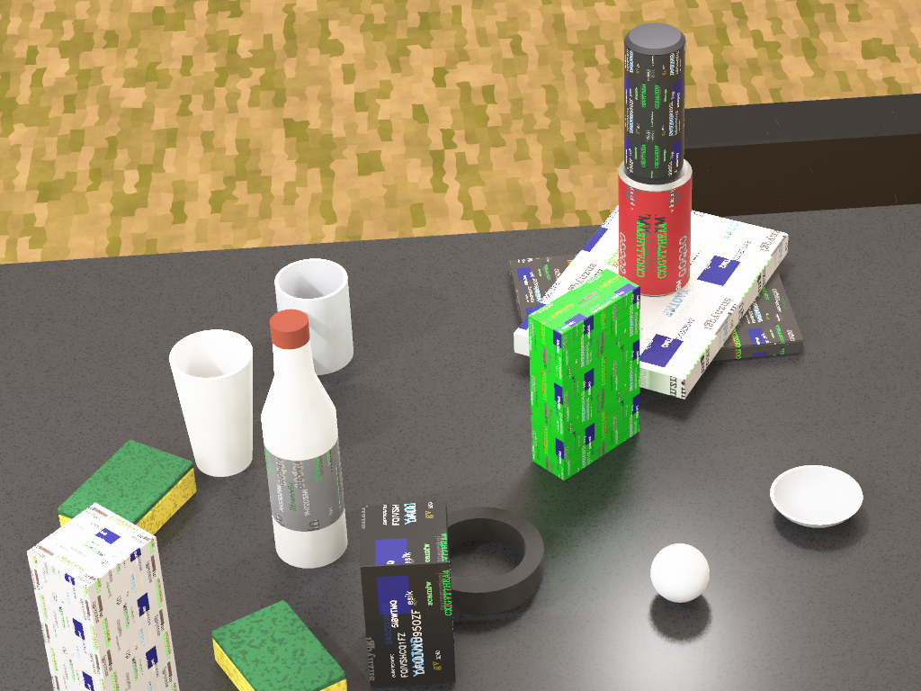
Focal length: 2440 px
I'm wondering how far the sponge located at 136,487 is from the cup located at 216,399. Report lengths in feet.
0.3 feet.
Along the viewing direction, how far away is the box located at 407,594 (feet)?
6.0 feet.
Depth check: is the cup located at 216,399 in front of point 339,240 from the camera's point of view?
Yes.
